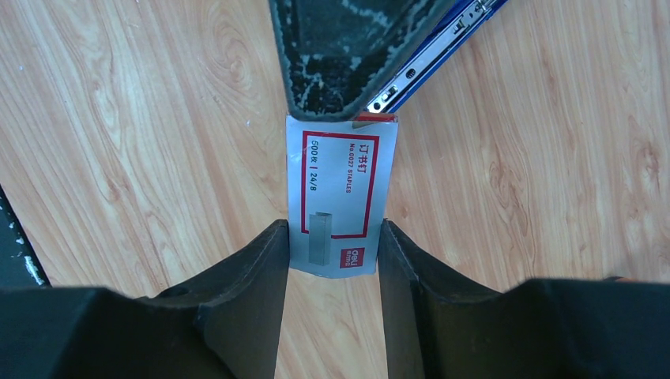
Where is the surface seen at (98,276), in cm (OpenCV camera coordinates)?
(-16.3, 6.2, 23.4)

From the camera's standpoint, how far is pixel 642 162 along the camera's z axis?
36.0 cm

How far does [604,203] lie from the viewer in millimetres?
352

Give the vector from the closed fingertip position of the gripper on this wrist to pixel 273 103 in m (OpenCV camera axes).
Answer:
(-0.037, -0.081, 0.106)

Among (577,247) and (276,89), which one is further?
(577,247)

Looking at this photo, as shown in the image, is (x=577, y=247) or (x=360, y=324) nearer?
(x=360, y=324)

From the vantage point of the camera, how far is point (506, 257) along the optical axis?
32.5 centimetres

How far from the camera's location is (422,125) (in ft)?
0.95

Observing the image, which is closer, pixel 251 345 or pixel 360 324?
pixel 251 345

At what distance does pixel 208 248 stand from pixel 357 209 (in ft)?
0.54

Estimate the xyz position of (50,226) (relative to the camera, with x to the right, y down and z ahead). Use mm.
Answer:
(-188, 26, 224)

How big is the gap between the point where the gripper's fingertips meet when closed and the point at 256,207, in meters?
0.12

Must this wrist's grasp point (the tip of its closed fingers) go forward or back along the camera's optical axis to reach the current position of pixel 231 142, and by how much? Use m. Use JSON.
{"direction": "forward", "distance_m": 0.100}

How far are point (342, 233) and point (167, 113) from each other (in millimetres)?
172

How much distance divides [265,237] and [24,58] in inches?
8.56

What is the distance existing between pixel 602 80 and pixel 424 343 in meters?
0.39

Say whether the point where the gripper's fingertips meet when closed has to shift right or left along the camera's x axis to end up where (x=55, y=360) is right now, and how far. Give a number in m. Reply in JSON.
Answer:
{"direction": "left", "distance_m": 0.019}

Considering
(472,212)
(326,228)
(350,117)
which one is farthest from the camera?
(472,212)

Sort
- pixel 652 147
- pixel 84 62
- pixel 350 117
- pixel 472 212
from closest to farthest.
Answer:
pixel 350 117 < pixel 84 62 < pixel 472 212 < pixel 652 147

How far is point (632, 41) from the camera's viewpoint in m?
0.34

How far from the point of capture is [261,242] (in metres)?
0.11

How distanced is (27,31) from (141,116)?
0.08m

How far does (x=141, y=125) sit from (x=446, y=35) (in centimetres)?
23.4

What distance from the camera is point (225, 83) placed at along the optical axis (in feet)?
0.80

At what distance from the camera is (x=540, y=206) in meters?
0.33

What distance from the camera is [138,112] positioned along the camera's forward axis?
9.11 inches

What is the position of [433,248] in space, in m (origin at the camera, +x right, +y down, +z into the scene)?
(0.091, 0.054, 0.303)
